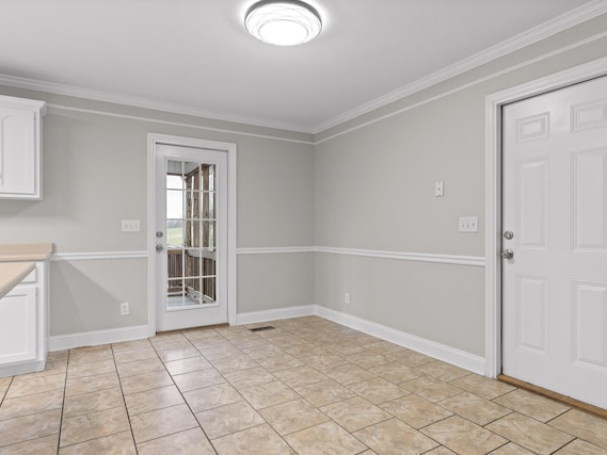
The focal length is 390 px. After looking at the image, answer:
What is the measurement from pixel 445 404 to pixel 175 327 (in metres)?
2.82

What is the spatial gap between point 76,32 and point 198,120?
1.67 m

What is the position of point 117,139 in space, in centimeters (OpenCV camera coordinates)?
(-178, -85, 381)

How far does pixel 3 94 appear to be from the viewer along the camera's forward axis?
3350mm

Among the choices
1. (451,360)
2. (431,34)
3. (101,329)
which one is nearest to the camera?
(431,34)

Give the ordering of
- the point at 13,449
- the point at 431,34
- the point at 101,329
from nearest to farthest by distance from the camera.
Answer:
1. the point at 13,449
2. the point at 431,34
3. the point at 101,329

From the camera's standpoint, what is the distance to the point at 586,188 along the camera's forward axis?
7.61 ft

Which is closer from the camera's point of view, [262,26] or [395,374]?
[262,26]

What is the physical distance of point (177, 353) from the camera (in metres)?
3.44

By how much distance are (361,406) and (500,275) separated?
1.38 meters

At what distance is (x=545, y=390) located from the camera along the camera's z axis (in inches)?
100

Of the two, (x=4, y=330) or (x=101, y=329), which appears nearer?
(x=4, y=330)

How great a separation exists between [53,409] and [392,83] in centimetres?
346

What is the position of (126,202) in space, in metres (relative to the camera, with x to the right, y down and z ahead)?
(-1.72, -0.24, 3.85)

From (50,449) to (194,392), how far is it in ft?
2.76

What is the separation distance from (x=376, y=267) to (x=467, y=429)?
1967mm

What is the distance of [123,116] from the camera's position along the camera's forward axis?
12.6 feet

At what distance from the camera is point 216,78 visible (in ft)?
11.0

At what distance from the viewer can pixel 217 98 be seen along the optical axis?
3.86m

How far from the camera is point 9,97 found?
3082 millimetres

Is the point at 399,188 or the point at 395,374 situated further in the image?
the point at 399,188

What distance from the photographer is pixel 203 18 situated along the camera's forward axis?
7.92 feet

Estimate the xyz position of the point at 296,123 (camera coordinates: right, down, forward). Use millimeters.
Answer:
(-88, -1250, 4698)
